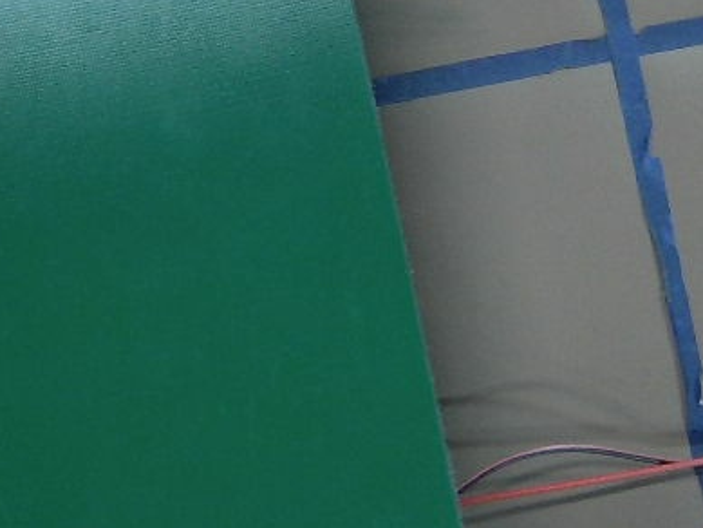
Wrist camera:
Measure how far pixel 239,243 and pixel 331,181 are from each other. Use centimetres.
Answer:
3.0
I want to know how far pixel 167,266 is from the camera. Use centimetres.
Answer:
22.4
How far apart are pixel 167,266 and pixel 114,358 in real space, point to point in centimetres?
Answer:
2.9
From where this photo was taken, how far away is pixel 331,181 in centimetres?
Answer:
22.5
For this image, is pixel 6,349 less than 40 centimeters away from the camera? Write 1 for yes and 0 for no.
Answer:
1
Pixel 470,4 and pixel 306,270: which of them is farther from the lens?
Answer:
pixel 470,4
